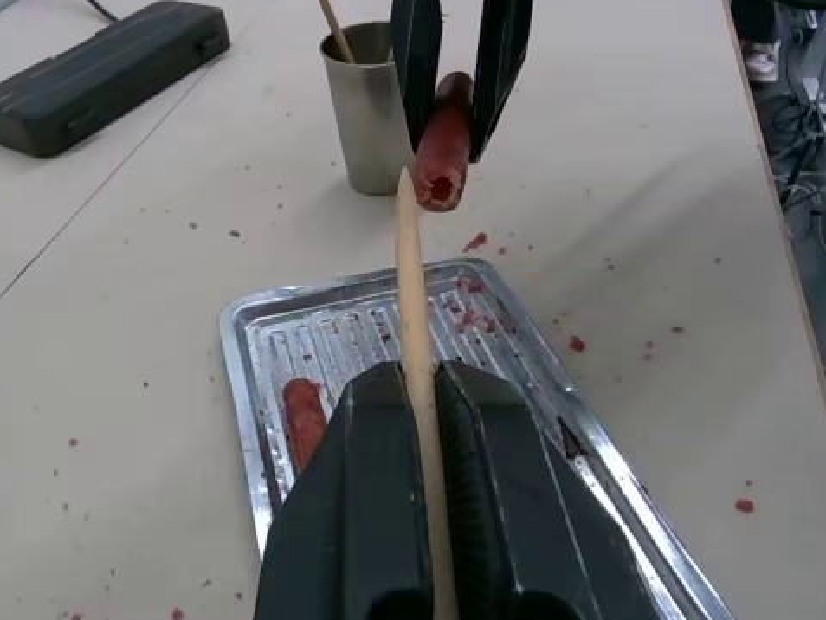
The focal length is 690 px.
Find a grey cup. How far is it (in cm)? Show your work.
Pixel: (369, 118)
Edge pixels: (352, 25), (380, 194)
Size in pixels = √((380 - 352)² + (194 - 25)²) = 171 px
Physical size ≈ 9.3 cm
Distance = focal length · physical size / size in pixels = 690 · 9.3 / 171 = 37.5 cm
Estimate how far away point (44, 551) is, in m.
0.25
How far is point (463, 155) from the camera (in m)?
0.19
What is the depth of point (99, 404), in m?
0.30
